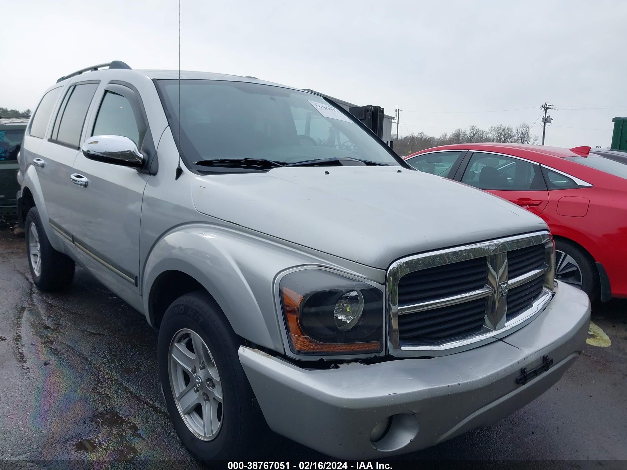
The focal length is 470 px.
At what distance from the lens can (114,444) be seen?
2.39 meters

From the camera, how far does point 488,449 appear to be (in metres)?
2.48

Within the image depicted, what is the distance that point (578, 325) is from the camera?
7.32 ft

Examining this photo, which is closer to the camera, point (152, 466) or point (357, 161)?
point (152, 466)

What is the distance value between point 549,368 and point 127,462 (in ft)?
6.46

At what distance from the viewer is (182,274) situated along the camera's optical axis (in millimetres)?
2295

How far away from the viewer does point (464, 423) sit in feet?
5.67

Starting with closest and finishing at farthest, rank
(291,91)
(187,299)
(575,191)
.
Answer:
(187,299) < (291,91) < (575,191)

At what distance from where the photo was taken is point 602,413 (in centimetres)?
289

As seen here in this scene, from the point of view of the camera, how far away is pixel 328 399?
1.55 m

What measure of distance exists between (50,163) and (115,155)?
67.8 inches

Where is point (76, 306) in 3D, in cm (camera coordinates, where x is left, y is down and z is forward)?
(212, 64, 426)

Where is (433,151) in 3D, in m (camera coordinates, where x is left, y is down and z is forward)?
(-1.43, -0.99, 5.63)

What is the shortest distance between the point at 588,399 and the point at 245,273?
2.55 metres

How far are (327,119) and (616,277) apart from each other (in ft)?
9.31

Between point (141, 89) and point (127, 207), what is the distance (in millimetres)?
739

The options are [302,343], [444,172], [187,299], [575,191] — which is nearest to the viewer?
[302,343]

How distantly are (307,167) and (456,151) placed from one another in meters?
3.41

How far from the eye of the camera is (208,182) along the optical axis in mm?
2219

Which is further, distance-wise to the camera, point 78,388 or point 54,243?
point 54,243

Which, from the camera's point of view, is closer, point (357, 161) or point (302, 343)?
point (302, 343)

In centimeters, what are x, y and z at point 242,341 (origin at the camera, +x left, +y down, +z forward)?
(28, 42, 186)

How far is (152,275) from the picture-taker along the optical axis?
238 centimetres
